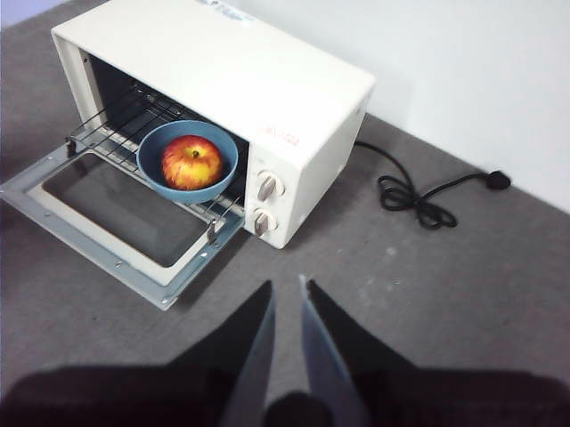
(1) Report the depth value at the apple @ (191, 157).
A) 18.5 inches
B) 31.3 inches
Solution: A)
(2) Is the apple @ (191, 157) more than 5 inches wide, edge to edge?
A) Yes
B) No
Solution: B)
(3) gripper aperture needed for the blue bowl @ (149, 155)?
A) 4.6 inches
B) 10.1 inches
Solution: A)
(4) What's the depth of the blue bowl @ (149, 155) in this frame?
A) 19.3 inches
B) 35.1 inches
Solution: A)
